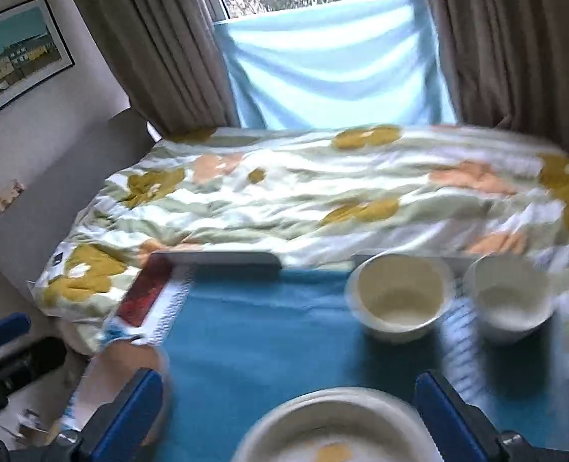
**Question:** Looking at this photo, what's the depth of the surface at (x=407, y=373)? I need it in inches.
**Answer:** about 12in

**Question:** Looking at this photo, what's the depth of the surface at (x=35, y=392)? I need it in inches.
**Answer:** about 34in

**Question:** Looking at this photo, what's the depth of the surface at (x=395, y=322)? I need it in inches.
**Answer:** about 14in

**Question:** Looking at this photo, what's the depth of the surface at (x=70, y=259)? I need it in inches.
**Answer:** about 35in

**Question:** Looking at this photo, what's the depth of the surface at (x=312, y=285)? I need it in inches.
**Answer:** about 18in

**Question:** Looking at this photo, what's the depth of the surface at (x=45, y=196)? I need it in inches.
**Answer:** about 40in

